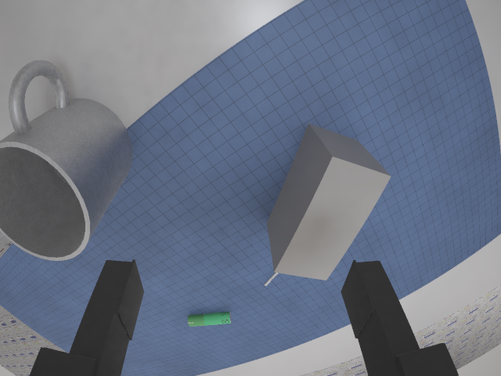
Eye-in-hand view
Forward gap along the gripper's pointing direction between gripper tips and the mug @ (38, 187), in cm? The mug @ (38, 187) is 8.1 cm ahead.
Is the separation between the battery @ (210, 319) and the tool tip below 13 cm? no
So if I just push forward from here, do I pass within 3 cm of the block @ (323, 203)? no
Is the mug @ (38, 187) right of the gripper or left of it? I'm going with left.
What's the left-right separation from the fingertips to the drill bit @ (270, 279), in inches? I'd say 1.4 in to the right.
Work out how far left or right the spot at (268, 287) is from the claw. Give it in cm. 3.4 cm to the right or so.
